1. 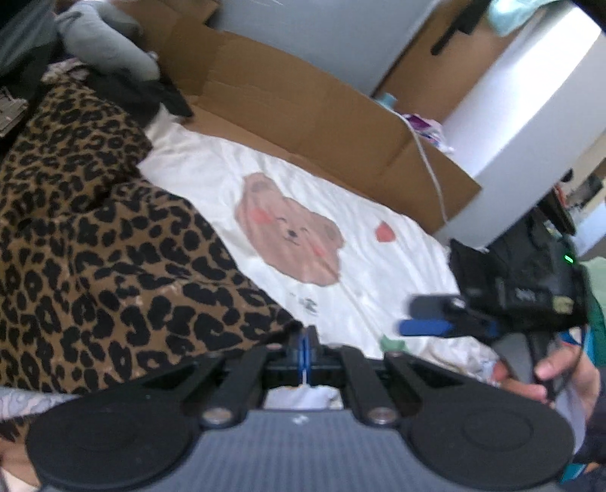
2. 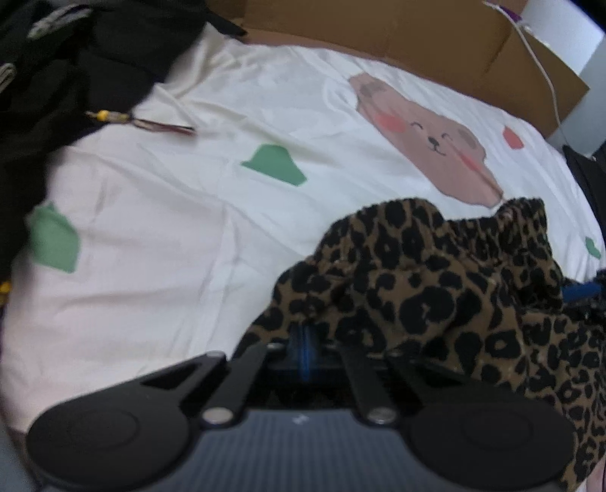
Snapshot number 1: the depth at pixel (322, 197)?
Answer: Approx. 0.544 m
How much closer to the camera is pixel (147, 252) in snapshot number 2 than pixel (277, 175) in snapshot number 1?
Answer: 0.355 m
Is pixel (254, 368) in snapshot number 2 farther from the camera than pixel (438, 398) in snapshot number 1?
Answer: Yes
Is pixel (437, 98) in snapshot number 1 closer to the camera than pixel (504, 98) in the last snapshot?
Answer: No
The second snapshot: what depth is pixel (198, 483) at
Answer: Approx. 0.037 m
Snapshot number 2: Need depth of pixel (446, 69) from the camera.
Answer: Approx. 0.385 m
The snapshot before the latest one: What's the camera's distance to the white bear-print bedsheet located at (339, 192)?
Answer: Approx. 0.587 m
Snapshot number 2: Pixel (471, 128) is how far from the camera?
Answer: Approx. 0.340 m
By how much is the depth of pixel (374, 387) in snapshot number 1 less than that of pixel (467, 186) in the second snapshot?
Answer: 0.193 m
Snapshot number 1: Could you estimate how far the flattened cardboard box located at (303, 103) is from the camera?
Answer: Approx. 0.524 m
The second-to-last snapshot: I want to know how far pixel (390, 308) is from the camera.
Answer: Approx. 0.467 m
